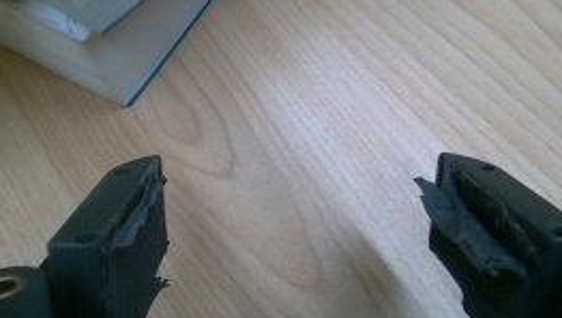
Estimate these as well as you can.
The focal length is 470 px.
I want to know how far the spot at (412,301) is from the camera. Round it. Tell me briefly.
Around 5in.

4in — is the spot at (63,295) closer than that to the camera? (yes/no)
Yes

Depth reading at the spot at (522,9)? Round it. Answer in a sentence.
It's about 6in away.

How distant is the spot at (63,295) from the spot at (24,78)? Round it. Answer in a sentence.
It's about 3in.

